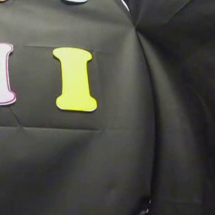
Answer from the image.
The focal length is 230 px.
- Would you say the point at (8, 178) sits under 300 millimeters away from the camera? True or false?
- False.
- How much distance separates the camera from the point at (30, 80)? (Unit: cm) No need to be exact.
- ~83 centimeters.
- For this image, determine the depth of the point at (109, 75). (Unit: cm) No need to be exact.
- ~94 centimeters.
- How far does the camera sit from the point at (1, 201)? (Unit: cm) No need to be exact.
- ~62 centimeters.
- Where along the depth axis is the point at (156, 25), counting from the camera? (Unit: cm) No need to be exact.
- ~93 centimeters.
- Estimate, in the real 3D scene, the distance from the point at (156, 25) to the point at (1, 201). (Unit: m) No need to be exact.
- ~0.99 meters.
